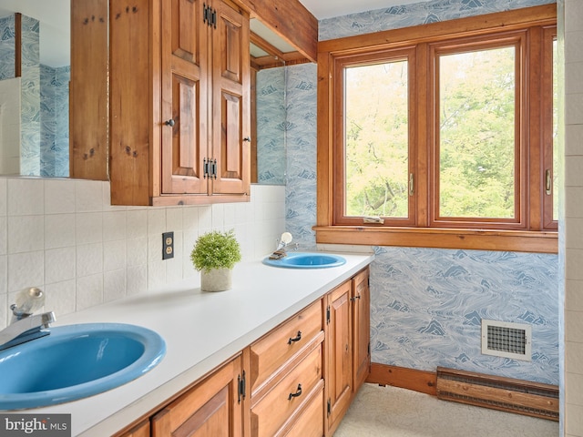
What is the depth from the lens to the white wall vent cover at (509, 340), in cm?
251.8
